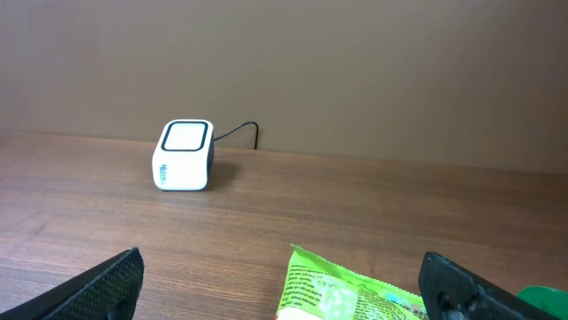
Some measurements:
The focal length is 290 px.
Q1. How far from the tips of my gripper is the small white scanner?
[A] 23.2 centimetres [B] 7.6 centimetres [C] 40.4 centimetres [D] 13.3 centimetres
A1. C

